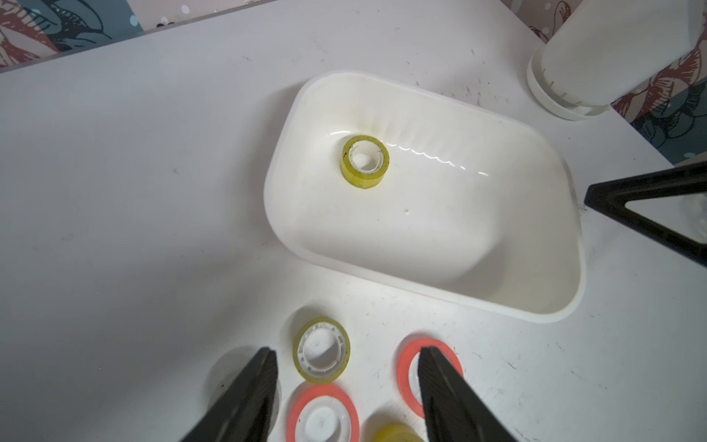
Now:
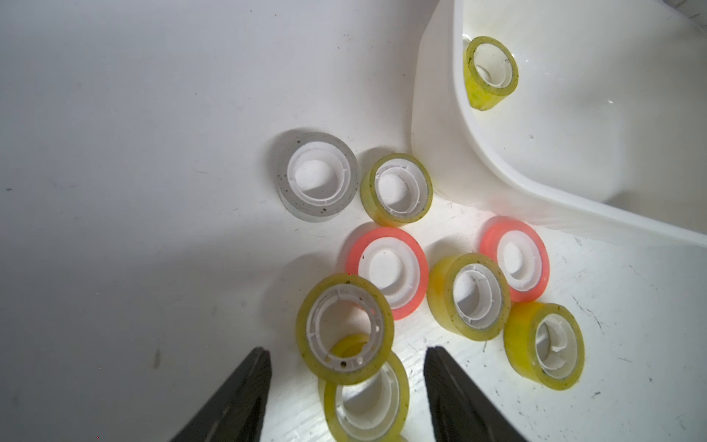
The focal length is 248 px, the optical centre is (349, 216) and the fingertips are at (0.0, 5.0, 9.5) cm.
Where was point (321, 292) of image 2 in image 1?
out of view
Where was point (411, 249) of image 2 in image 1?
[343, 404]
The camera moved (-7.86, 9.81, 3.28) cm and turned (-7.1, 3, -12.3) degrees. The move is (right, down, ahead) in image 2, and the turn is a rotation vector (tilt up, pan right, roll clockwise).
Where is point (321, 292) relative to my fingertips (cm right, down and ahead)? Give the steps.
In image 1: out of view, so can't triangulate
Estimated depth ≈ 12.7 cm
Right of the camera ≈ -1.4 cm
Down from the camera ≈ 3.7 cm
Offset = (right, down, depth) − fingertips = (-1.4, 3.7, 12.7) − (0.0, 5.0, 9.5) = (-1.4, -1.3, 3.2) cm
Between the fingers? no
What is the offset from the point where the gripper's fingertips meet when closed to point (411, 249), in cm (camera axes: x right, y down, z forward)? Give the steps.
In image 1: (343, 404)
Lens distortion: small
With the camera's turn undone = (343, 404) rotated by (7.1, -3, 12.3) degrees = (297, 354)
Shift in x = 297 − 411 = -114 px
Pixels from centre = 297 − 349 = -52 px
Depth = (focal length × move right − pixels from centre × move ahead) / shift = (248 × (-7.86) − (-52) × 3.28) / (-114) = (-1949.28 − (-170.56)) / (-114) = -1778.72 / (-114) = 15.6 cm
Right of the camera ≈ 3.9 cm
Down from the camera ≈ 1.9 cm
Offset = (right, down, depth) − fingertips = (3.9, 1.9, 15.6) − (0.0, 5.0, 9.5) = (3.9, -3.1, 6.1) cm
Between the fingers? no
